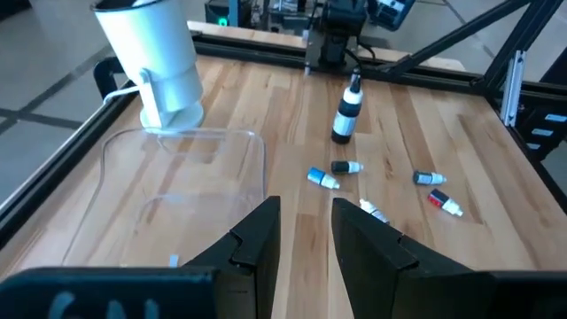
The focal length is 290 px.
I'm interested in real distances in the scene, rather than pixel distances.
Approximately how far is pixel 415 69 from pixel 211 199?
0.576 meters

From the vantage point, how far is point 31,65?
2.078 m

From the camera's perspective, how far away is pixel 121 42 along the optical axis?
1.171 feet

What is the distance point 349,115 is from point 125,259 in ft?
1.185

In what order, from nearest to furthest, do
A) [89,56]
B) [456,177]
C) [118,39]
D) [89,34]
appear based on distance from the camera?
1. [118,39]
2. [456,177]
3. [89,56]
4. [89,34]

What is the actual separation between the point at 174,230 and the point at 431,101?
580mm

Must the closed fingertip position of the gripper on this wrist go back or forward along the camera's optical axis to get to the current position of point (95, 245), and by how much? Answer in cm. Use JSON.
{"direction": "forward", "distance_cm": 22.0}

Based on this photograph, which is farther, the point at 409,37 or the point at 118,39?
the point at 409,37

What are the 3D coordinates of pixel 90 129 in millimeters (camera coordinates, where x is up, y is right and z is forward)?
(50, -303, 442)

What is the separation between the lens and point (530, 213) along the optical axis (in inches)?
16.83

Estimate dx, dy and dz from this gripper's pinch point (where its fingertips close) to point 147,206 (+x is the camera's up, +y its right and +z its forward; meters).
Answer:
(-0.039, -0.191, 0.265)

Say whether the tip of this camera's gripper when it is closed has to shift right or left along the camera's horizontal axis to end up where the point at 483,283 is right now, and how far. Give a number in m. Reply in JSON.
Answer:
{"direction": "right", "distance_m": 0.017}

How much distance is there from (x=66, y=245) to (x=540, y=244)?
1.991 ft

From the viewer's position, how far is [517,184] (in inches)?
18.43

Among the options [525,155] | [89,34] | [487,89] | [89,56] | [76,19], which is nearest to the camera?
[525,155]

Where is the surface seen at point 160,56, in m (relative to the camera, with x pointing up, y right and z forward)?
(0.139, -0.164, 0.376)

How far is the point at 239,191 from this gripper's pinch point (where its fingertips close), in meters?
0.305

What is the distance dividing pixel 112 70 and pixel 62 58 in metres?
2.246

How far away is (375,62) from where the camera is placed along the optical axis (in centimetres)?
68.2

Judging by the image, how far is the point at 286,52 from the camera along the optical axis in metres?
0.690

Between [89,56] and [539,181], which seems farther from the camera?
[89,56]

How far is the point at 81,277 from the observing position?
0.111 ft

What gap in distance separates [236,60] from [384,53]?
1.216 feet

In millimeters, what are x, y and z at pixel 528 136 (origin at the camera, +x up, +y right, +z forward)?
(62, 596, 697)

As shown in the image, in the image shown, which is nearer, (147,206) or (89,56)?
(147,206)

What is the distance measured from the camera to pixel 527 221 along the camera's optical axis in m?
0.416

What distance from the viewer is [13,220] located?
0.329 metres
